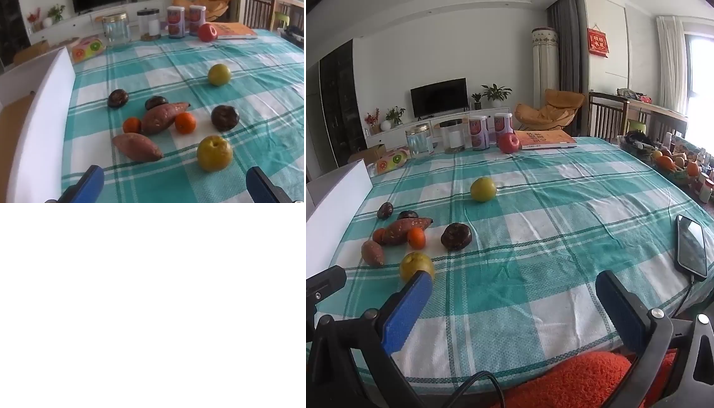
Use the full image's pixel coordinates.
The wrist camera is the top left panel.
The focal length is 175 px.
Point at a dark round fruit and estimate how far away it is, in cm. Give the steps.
Location: (156, 102)
Endpoints: (144, 105), (165, 98)
Apparent size = sqrt((165 - 144)^2 + (105 - 98)^2) = 22 px
Actual size ≈ 4.0 cm
Distance = focal length * actual size / apparent size = 175 * 4.0 / 22 = 31.8 cm
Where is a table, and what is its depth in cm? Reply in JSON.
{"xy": [274, 77], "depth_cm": 41.1}
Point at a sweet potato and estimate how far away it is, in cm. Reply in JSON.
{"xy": [136, 147], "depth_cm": 23.3}
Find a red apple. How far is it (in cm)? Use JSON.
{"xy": [207, 32], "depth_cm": 54.5}
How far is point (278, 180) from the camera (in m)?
0.212
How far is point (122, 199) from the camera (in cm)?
20.9
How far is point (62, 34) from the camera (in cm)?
214.5
